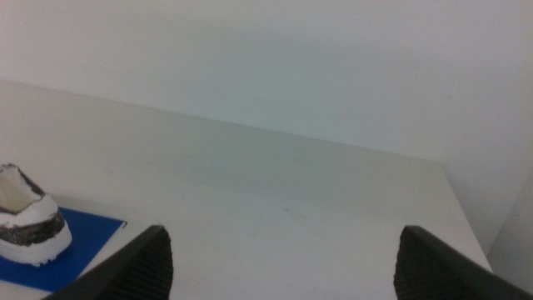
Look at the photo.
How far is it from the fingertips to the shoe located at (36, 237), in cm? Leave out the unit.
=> 28.9
